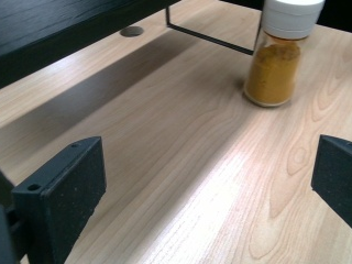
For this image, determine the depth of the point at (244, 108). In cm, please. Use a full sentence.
The point at (244, 108) appears at a camera distance of 45.6 cm.
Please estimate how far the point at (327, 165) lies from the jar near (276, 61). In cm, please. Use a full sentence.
The vector from the point at (327, 165) to the jar near (276, 61) has a length of 35.0 cm.
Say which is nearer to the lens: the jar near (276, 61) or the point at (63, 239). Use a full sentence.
In the comparison between the jar near (276, 61) and the point at (63, 239), the closer to the camera is the point at (63, 239).
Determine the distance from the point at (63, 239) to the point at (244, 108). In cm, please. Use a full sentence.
The real-world distance between the point at (63, 239) and the point at (244, 108) is approximately 42.7 cm.
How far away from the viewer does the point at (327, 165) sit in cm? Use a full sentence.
The range from the camera to the point at (327, 165) is 9.0 cm.
